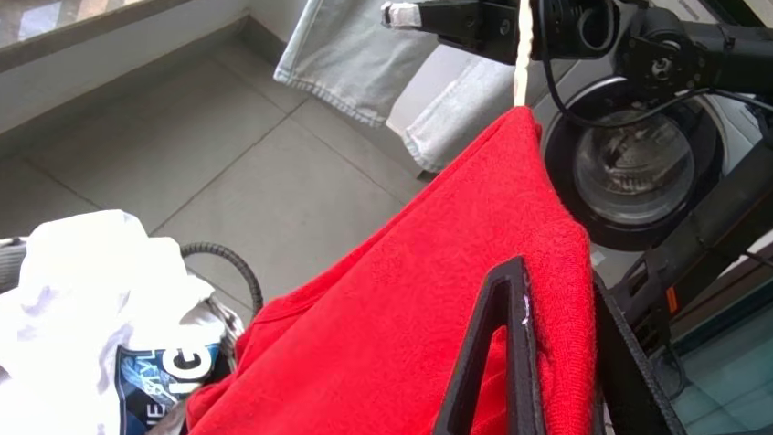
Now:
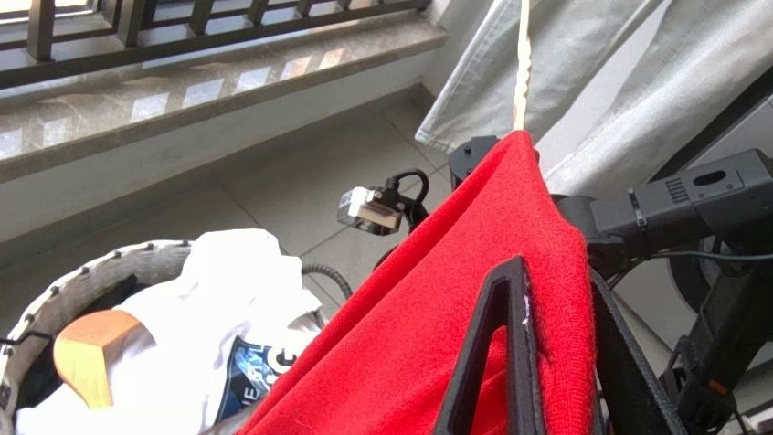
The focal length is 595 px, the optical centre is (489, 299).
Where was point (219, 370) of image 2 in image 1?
[108, 391]
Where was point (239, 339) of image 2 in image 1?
[122, 348]
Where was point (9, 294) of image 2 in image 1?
out of view
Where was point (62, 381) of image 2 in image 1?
out of view
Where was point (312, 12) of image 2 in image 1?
out of view
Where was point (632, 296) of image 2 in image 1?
hidden
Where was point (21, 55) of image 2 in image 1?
out of view
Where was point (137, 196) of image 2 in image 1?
out of view
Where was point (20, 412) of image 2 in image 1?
out of view
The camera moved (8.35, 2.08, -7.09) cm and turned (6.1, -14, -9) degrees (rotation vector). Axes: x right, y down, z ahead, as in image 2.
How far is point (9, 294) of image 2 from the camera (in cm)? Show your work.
Match in image 1: out of view, so can't triangulate
Estimated depth ≈ 91.8 cm
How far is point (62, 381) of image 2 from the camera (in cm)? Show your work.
Match in image 1: out of view, so can't triangulate
Estimated depth ≈ 64.0 cm
